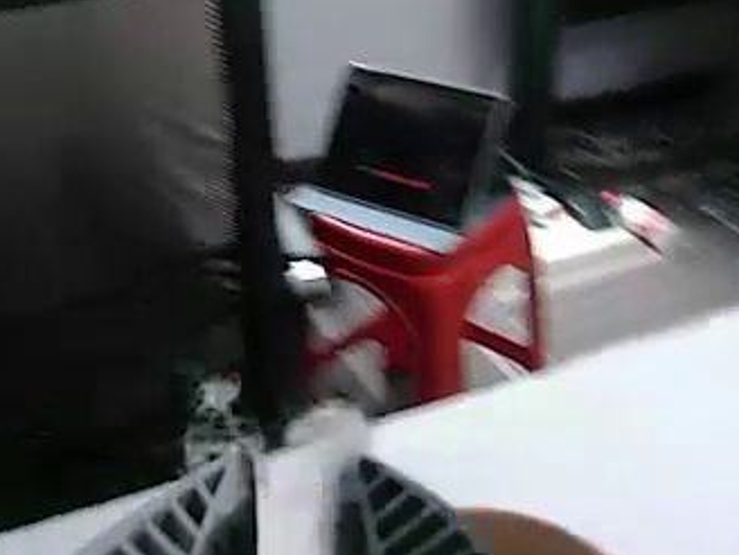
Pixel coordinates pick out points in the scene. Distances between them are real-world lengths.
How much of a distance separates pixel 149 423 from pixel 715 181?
180.2 cm

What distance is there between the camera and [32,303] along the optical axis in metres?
0.746

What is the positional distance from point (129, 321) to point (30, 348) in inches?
3.05

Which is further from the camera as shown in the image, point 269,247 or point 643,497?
point 269,247

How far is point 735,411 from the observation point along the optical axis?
0.551m

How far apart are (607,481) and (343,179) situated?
0.965 metres

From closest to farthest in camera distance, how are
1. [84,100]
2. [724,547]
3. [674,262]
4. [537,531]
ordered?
[537,531], [724,547], [84,100], [674,262]

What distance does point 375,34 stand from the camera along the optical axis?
7.457 ft

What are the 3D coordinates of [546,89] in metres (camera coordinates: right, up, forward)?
(0.398, 0.424, 2.323)

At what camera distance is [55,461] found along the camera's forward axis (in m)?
0.820

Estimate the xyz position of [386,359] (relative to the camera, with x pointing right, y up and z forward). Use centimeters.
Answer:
(2.9, -14.0, 173.1)

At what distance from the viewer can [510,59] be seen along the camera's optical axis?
2.414 m

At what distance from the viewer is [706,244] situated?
2110 mm

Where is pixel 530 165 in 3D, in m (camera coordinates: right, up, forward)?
(0.376, 0.261, 2.405)

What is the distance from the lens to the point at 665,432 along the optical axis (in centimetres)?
53.8

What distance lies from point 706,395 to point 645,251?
158.0cm

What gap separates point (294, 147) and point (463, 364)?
1037 mm

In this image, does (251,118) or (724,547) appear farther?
(251,118)

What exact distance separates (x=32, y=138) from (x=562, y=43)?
1.924 m

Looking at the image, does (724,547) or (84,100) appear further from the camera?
(84,100)

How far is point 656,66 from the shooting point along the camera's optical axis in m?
2.545

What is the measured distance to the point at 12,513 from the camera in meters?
0.823

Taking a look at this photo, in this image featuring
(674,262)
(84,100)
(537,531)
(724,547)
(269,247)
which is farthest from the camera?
(674,262)
